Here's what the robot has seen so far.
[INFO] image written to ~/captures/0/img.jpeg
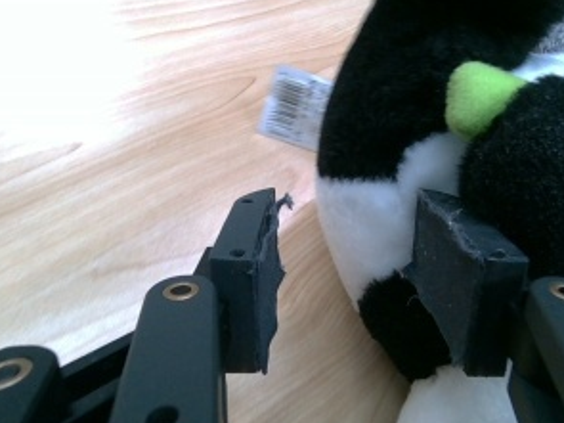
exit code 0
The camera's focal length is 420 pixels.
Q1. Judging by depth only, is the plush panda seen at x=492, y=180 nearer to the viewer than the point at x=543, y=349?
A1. no

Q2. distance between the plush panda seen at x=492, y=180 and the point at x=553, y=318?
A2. 3.4 cm

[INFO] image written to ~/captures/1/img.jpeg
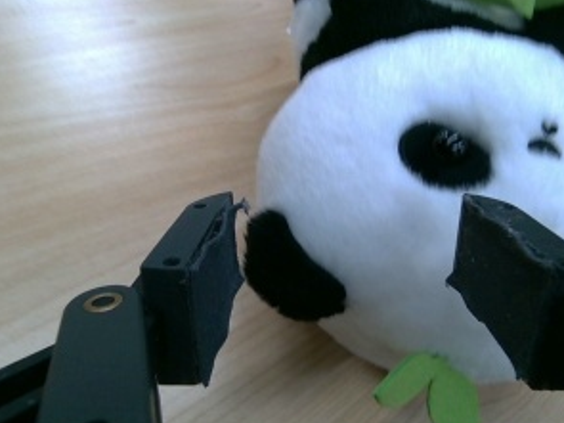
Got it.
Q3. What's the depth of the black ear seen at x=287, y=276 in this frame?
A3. 14.4 cm

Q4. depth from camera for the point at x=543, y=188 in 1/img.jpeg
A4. 13.2 cm

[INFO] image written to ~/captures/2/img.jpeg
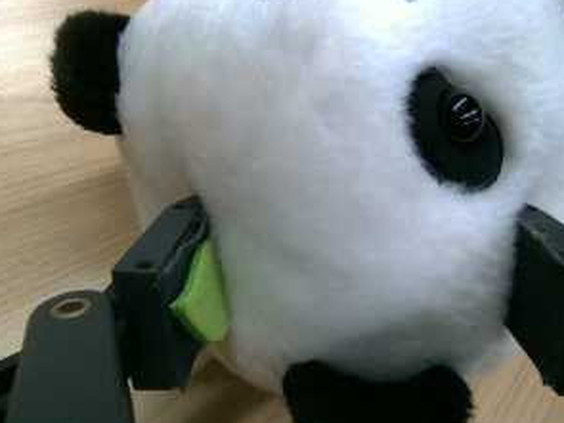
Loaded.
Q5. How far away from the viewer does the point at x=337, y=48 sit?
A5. 8.0 cm

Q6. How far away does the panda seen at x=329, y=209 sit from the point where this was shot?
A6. 8.5 cm

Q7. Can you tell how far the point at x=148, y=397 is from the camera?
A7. 11.6 cm

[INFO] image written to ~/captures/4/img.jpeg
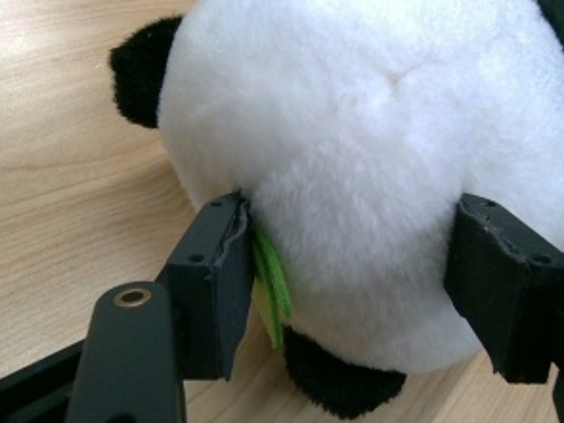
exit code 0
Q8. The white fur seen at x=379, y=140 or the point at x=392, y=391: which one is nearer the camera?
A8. the white fur seen at x=379, y=140

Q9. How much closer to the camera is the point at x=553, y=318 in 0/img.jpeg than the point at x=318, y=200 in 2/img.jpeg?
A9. 2.4 cm

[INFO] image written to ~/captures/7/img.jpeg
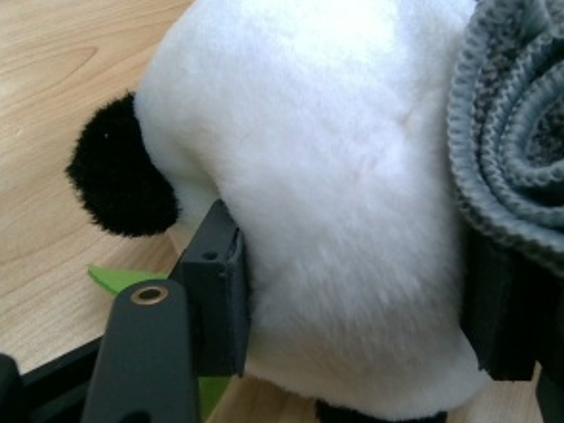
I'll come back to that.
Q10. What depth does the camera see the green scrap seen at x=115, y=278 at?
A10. 14.0 cm

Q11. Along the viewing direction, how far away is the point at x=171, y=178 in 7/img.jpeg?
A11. 10.5 cm

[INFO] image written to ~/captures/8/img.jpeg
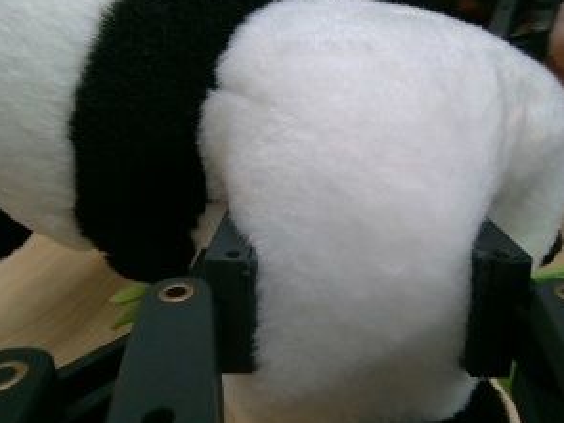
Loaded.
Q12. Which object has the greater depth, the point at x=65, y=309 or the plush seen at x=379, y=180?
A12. the point at x=65, y=309

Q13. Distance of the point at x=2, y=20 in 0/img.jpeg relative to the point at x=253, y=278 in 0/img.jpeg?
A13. 21.5 cm

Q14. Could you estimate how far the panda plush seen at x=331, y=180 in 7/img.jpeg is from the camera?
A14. 8.1 cm

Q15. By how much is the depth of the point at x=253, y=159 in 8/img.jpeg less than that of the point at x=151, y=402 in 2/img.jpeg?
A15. 2.3 cm

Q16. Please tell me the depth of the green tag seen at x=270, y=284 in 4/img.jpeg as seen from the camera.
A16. 9.7 cm

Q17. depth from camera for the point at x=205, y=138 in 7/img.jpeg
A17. 9.2 cm

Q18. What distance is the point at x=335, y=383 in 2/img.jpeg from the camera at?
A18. 9.1 cm

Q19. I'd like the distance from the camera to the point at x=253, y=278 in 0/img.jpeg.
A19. 7.9 cm

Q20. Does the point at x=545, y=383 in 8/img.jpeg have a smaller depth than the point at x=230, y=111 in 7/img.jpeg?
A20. yes

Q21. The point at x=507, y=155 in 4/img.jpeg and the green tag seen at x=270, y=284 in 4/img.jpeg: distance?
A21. 6.3 cm

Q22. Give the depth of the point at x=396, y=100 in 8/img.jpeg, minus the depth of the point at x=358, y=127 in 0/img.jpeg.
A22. -4.0 cm

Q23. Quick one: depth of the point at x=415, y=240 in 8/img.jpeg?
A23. 7.7 cm

